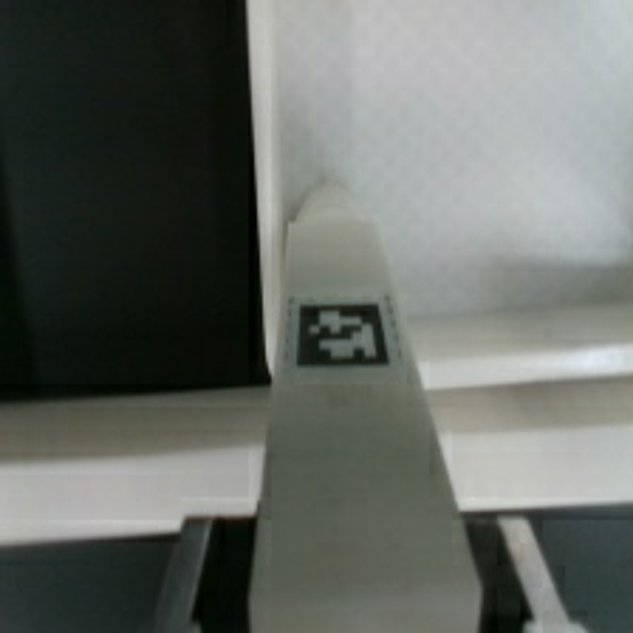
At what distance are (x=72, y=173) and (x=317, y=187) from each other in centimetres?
9.8

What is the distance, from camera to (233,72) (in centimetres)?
17.1

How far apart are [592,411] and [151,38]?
188mm

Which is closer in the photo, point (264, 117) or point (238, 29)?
point (264, 117)

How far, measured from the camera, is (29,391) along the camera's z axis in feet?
0.652

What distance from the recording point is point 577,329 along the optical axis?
0.174 m

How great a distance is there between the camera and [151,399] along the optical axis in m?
0.194

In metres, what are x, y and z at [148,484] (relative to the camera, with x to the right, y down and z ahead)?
(-0.068, 0.039, 0.177)

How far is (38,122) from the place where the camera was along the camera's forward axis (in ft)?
0.573

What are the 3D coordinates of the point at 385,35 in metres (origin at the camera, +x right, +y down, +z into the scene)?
(0.024, -0.058, 0.167)

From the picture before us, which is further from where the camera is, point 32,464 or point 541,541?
point 541,541

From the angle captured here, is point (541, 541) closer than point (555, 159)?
No

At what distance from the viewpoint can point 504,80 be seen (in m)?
0.171

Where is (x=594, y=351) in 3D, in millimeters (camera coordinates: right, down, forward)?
(100, 8, 164)

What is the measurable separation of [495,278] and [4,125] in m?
0.200

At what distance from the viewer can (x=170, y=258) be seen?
186mm

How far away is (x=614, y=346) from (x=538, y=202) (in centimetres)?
4.1

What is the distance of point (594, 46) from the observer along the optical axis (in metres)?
0.168

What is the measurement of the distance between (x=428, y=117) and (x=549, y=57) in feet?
0.152

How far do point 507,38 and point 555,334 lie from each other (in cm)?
6.6

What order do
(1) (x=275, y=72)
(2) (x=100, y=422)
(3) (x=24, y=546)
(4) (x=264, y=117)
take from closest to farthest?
(4) (x=264, y=117) < (1) (x=275, y=72) < (2) (x=100, y=422) < (3) (x=24, y=546)

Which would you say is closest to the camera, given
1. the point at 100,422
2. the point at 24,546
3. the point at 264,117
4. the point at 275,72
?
the point at 264,117

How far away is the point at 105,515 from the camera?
18.0cm
